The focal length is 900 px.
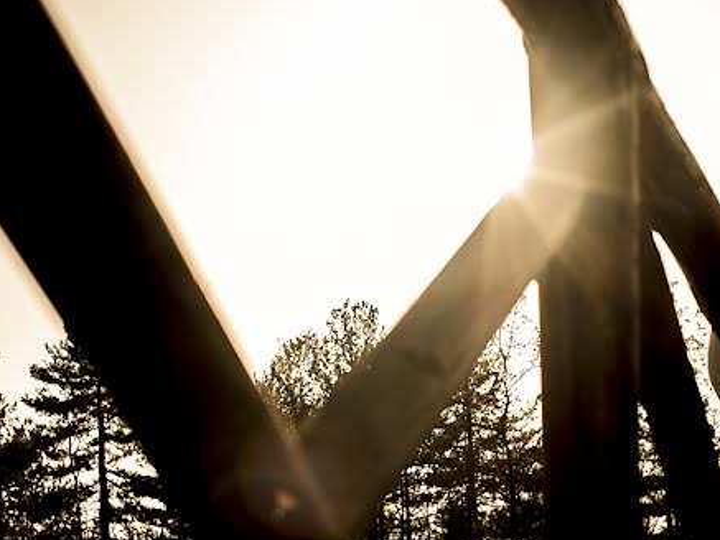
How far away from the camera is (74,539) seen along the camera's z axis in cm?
4402

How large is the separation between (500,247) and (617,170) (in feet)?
0.93

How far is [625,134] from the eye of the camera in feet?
4.48

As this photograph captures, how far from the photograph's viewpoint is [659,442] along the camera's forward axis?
5.64 feet

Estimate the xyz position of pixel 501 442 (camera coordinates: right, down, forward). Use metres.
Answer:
(6.00, 7.25, 37.76)

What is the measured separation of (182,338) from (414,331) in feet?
1.19

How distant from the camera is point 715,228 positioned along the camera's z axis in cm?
171

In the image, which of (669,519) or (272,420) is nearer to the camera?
(272,420)

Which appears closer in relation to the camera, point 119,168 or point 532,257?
point 119,168

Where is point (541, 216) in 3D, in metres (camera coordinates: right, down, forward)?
(0.27, -0.08, 1.31)

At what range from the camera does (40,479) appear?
46.1 metres

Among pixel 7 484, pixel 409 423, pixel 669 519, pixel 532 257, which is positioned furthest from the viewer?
pixel 7 484

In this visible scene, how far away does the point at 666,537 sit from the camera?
34.6m

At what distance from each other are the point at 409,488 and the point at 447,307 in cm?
3914

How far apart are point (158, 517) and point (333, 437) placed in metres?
43.0

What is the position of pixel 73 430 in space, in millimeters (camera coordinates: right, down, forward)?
(-13806, 7833, 46523)

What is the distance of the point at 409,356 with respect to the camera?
1.02 metres

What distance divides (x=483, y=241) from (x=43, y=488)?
48.2 meters

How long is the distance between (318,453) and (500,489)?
38496mm

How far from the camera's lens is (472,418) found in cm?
3784

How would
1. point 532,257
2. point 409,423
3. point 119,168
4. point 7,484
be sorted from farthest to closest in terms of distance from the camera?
1. point 7,484
2. point 532,257
3. point 409,423
4. point 119,168

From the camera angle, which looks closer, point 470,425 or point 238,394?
point 238,394

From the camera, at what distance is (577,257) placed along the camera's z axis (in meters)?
1.36
